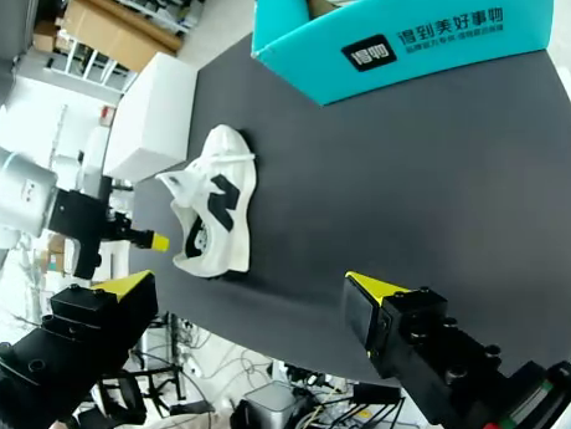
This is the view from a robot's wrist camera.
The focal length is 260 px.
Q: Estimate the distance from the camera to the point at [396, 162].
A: about 31.6 cm
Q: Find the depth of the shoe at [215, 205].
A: about 42.5 cm
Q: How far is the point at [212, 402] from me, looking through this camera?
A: about 155.7 cm
